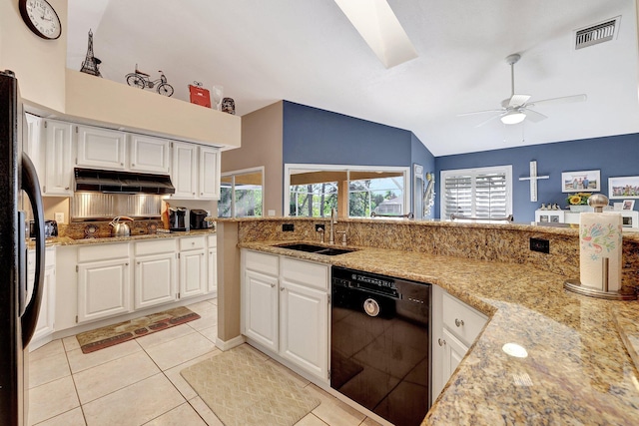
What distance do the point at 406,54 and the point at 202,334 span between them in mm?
3663

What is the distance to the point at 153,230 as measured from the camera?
366 centimetres

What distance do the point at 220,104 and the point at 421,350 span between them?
3.61 m

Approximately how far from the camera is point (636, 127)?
5004mm

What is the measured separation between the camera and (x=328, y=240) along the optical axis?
250cm

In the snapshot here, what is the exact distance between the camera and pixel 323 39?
2.98 meters

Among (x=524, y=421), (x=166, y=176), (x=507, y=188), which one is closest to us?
(x=524, y=421)

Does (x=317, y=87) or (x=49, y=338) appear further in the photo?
(x=317, y=87)

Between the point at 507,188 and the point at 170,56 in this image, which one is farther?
the point at 507,188

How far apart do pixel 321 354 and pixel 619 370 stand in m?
1.55

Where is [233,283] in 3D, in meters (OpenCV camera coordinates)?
(-0.76, 0.62, 2.43)

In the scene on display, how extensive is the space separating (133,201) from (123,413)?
105 inches

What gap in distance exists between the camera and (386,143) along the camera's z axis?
18.1 ft

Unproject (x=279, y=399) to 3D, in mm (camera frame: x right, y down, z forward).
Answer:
(-262, 1209, 1795)

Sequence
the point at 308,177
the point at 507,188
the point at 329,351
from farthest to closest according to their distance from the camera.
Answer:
the point at 507,188
the point at 308,177
the point at 329,351

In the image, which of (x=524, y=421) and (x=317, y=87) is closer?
(x=524, y=421)

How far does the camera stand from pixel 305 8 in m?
2.58

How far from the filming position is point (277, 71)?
3752 mm

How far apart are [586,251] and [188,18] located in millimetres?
3698

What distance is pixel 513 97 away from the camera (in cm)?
308

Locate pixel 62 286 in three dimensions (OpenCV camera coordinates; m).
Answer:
(-2.41, 0.69, 2.60)

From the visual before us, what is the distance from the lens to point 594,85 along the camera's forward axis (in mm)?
3592

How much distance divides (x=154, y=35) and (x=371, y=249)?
3.42m
